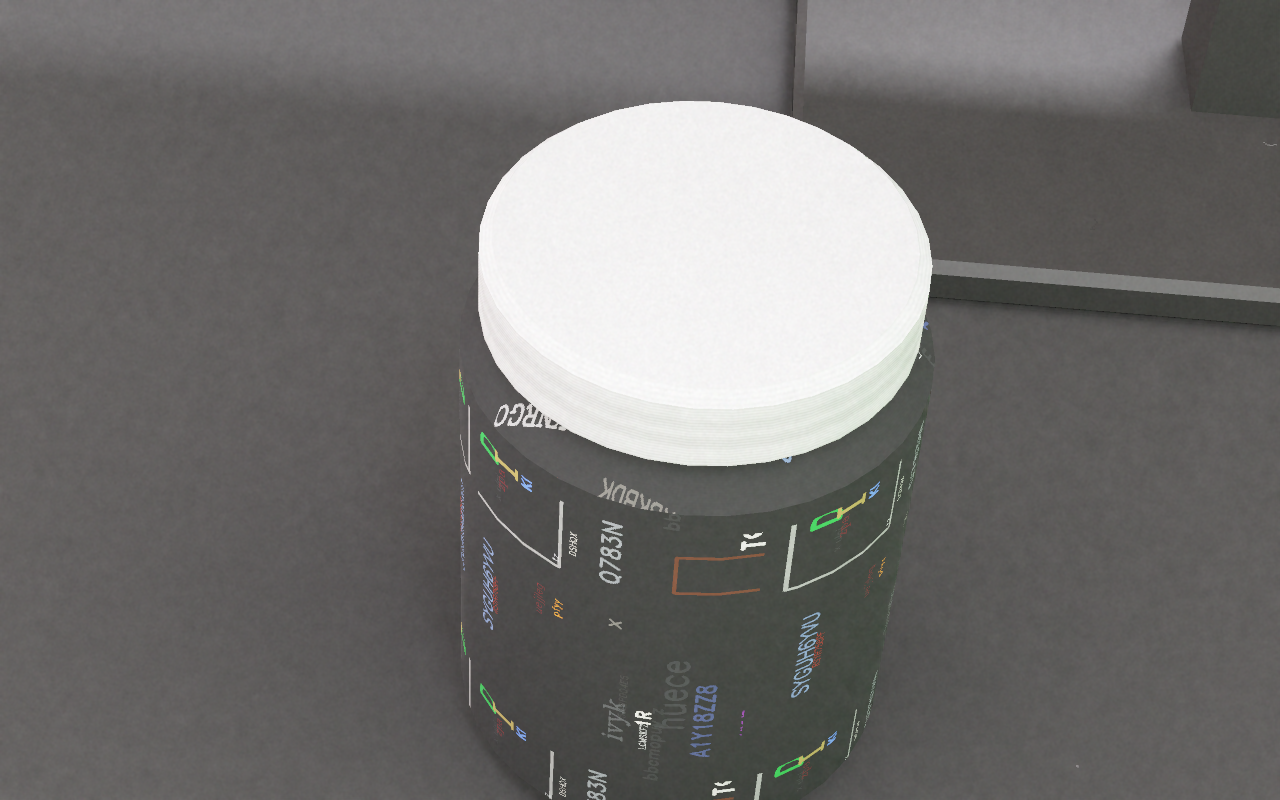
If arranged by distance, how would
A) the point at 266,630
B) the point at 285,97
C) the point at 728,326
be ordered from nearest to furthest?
the point at 728,326 → the point at 266,630 → the point at 285,97

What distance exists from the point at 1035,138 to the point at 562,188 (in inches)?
7.18

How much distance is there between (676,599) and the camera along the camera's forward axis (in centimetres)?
35.1

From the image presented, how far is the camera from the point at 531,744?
389 millimetres

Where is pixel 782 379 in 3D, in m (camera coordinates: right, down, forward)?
(0.019, -0.003, 0.329)

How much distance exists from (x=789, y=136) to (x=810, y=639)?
0.241 ft

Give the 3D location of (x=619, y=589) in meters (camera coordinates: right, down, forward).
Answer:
(-0.003, 0.027, 0.352)

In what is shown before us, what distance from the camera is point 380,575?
0.433 m

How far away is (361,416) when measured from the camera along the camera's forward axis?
459 millimetres

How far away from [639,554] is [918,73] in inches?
8.15

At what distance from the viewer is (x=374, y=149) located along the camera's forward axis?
0.512 metres

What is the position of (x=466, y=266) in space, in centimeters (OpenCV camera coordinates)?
(-3.4, -2.6, 48.9)

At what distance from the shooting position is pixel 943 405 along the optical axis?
0.468 metres

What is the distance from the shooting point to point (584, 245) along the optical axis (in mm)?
345

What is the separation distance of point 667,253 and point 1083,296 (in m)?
0.161

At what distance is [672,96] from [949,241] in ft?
0.251

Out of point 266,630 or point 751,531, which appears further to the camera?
point 266,630

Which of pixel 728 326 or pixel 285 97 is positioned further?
pixel 285 97

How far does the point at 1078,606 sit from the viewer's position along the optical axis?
435 millimetres

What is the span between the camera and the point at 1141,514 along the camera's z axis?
451 mm

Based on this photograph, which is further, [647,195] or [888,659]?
[888,659]

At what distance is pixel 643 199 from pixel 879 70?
0.596 feet

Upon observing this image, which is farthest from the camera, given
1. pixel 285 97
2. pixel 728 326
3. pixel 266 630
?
pixel 285 97
